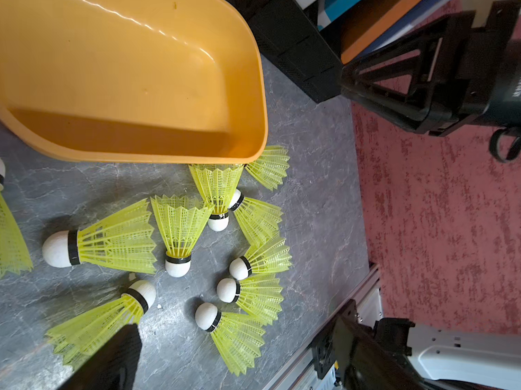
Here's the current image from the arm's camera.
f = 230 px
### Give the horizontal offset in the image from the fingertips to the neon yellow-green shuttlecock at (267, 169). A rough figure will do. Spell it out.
Right by four centimetres

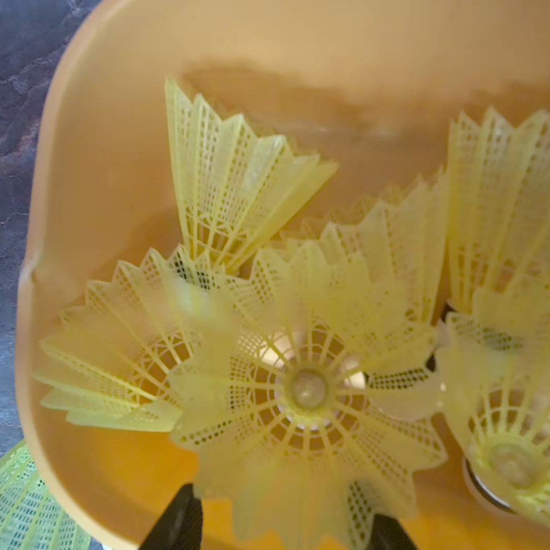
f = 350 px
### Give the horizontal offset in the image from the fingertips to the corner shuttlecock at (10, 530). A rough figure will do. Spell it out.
Left by eleven centimetres

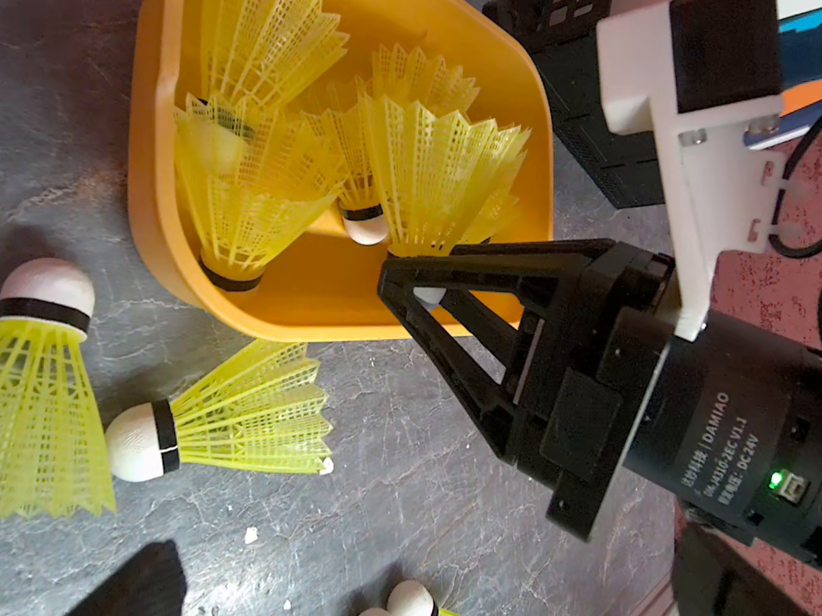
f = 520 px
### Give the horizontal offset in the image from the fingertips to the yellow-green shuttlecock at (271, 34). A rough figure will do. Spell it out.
Left by six centimetres

